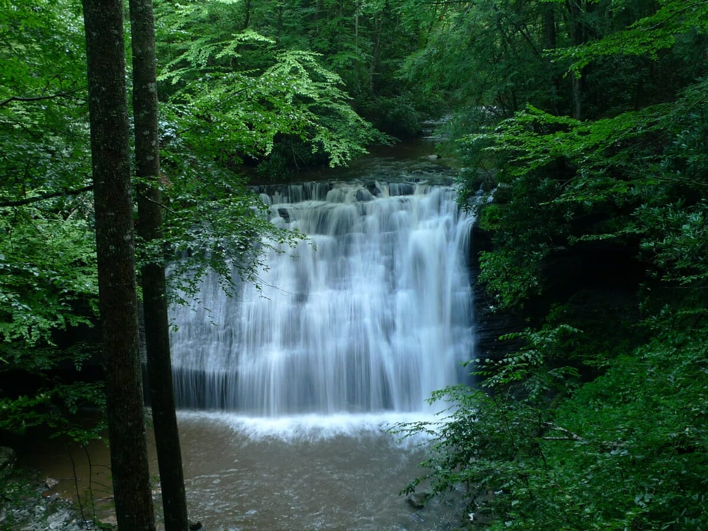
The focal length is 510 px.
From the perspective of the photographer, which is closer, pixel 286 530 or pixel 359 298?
pixel 286 530

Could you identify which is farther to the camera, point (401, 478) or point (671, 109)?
point (401, 478)

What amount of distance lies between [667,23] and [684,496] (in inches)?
203

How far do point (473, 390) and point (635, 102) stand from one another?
8767mm

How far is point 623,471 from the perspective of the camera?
3.35 metres

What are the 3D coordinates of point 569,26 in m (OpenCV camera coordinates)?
(4.71, -5.21, 11.09)

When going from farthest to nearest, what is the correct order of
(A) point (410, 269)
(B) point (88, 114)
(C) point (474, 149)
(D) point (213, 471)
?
(A) point (410, 269) > (C) point (474, 149) > (D) point (213, 471) > (B) point (88, 114)

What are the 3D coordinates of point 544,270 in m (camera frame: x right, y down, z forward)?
(3.66, 0.10, 9.73)

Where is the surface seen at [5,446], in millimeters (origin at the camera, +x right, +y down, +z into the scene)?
(-5602, 2912, 8148)

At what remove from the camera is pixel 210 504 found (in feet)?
24.5

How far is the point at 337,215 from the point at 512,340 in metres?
5.33

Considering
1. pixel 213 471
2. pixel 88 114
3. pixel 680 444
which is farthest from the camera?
pixel 213 471

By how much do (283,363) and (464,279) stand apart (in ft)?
14.7

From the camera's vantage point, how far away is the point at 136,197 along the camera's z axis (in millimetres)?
4773

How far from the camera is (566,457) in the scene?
14.4ft

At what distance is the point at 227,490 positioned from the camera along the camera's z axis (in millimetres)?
7871

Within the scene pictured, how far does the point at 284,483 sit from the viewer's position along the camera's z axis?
8.04 m

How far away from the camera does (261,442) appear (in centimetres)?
945

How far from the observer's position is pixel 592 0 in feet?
27.9

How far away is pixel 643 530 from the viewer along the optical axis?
2.81 meters

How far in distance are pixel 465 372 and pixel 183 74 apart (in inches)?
453

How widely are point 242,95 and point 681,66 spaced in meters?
9.83
